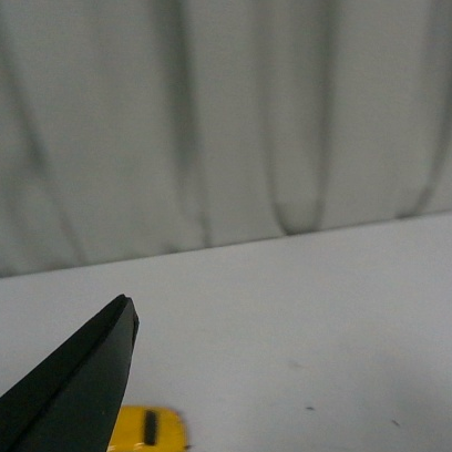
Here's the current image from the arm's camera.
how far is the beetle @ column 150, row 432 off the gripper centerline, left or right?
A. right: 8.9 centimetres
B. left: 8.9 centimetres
B
